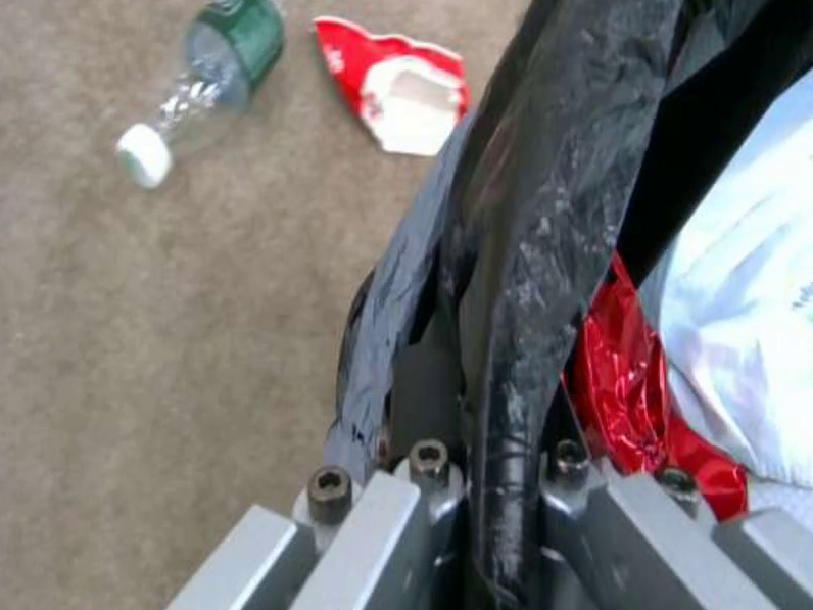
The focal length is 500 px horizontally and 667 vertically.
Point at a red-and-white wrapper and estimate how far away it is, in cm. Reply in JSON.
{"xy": [396, 82], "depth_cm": 47.8}
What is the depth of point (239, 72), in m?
0.393
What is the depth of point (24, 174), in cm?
34.9
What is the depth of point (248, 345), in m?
0.397
